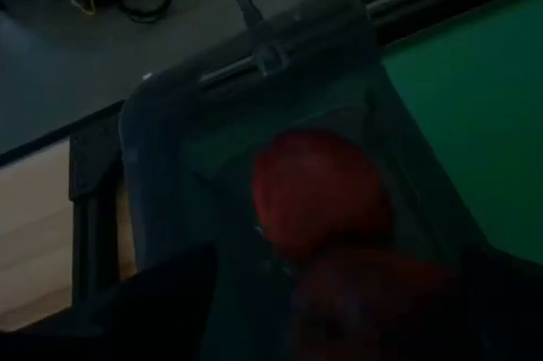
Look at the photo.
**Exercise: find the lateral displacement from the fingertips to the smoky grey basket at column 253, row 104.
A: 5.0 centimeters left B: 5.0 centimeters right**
A

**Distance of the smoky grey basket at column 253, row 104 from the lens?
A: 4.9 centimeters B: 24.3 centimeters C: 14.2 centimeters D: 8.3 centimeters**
B

